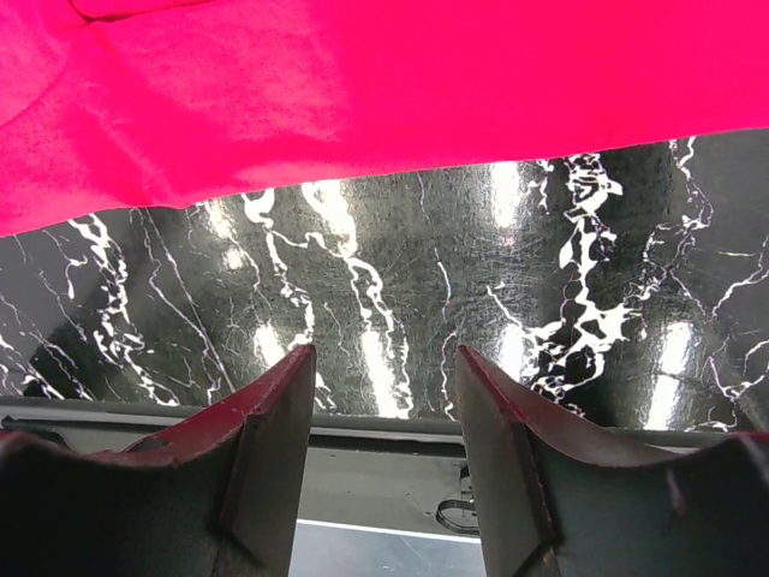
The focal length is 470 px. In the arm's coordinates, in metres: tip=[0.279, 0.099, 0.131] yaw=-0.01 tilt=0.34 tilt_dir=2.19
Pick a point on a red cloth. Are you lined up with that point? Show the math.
Red cloth: pixel (139, 102)
Going straight down, the gripper lands at: (433, 201)
Error right in the picture ≈ -0.148 m
Error up in the picture ≈ 0.049 m
Picture right, in the arm's axes = (cos(yaw), sin(yaw)) = (cos(-0.01), sin(-0.01)) = (1.000, -0.010)
Picture up, in the arm's axes = (-sin(yaw), cos(yaw)) = (0.010, 1.000)
Move = error right × picture right + error up × picture up = -0.148 × (1.000, -0.010) + 0.049 × (0.010, 1.000) = (-0.148, 0.050) m
Target = tip + move = (0.279, 0.099) + (-0.148, 0.050) = (0.131, 0.149) m
Length of the move = √((-0.148)² + 0.050²) = 0.156 m
Lined up (within 0.02 m)? 0.156 ≥ 0.02, so no
